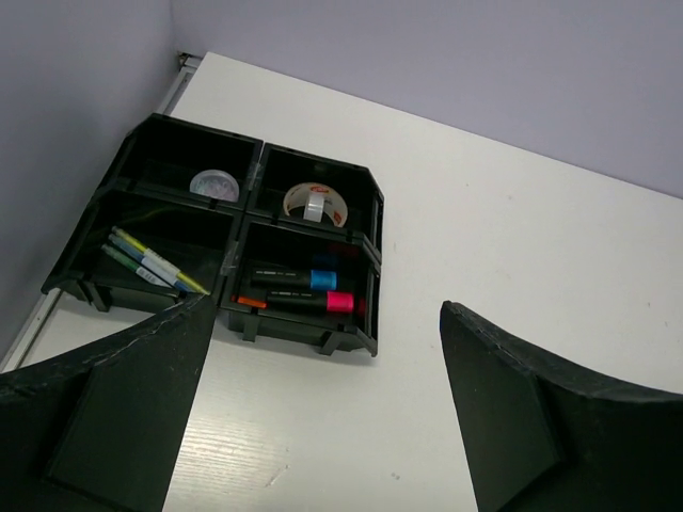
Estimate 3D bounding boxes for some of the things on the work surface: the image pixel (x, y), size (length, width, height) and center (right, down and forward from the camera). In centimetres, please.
1. black plastic storage bin: [261, 241], [17.4, 12.2, 7.9], [-4.0, 4.3, 48.2] cm

